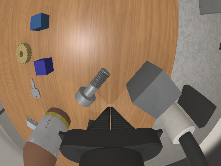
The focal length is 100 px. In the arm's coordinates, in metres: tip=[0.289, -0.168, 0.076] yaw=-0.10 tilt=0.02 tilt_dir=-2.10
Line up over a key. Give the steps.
Key: pixel (35, 90)
Spot straight below the gripper: (110, 105)
Error right in the picture ~ -0.155 m
Error up in the picture ~ 0.032 m
Picture right, in the arm's axes = (cos(yaw), sin(yaw)) = (cos(-0.10), sin(-0.10)) = (0.995, -0.100)
Picture up, in the arm's axes = (-sin(yaw), cos(yaw)) = (0.100, 0.995)
Move = error right * picture right + error up * picture up = -0.155 * (0.995, -0.100) + 0.032 * (0.100, 0.995) = (-0.151, 0.047) m
Target = tip + move = (0.289, -0.168) + (-0.151, 0.047) = (0.138, -0.121) m
Distance to move = sqrt((-0.151)**2 + 0.047**2) = 0.158 m
Lined up already (within 0.02 m)? 0.158 >= 0.02, so no
